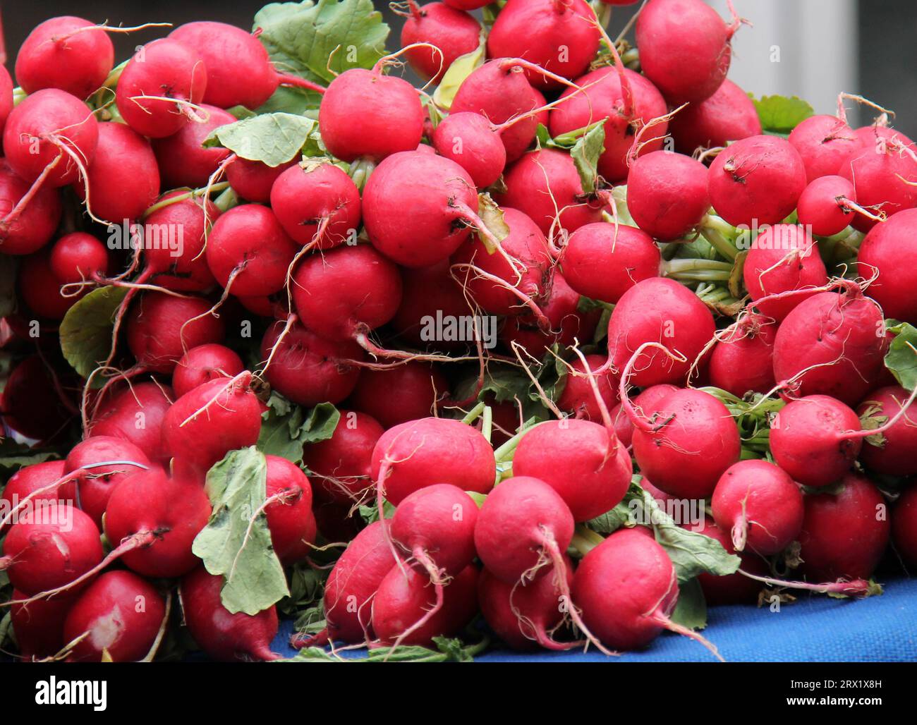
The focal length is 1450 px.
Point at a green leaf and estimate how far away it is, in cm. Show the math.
Location: (241, 534)
Opposite edges: (232, 451), (250, 614)
Size in pixels = √((250 - 232)² + (614 - 451)²) = 164 px
Actual size ≈ 5.3 cm
Distance from the camera = focal length · actual size / size in pixels = 1450 · 5.3 / 164 = 46.9 cm
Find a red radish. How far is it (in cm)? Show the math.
Location: (629, 591)
Opposite edges: (599, 544), (715, 655)
Size in pixels = √((715 - 599)² + (655 - 544)²) = 161 px
Actual size ≈ 4.9 cm
Distance from the camera = focal length · actual size / size in pixels = 1450 · 4.9 / 161 = 44.1 cm
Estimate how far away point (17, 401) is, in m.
0.609
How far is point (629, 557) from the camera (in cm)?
43.9
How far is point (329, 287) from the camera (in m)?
0.516
